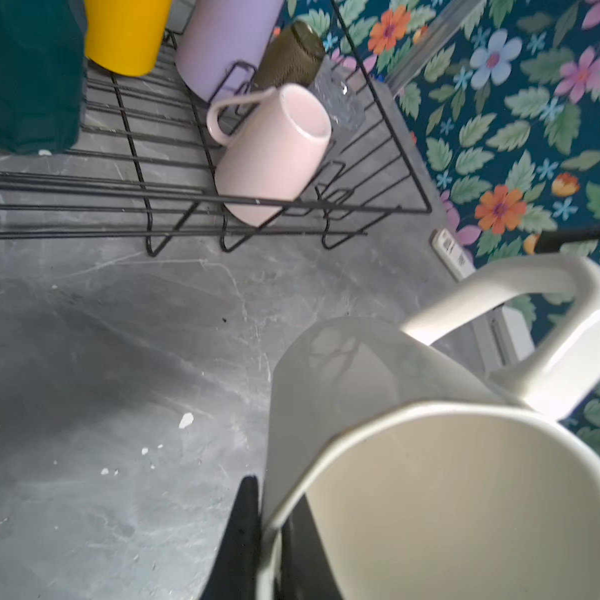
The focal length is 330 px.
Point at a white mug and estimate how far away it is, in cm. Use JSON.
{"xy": [268, 165], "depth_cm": 28.6}
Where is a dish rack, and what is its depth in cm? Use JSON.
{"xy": [135, 142], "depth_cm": 32.6}
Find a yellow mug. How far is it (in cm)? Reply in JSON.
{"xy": [125, 23], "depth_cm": 28.1}
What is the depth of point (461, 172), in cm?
71.8
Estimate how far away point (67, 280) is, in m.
0.257
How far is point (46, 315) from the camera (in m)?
0.241
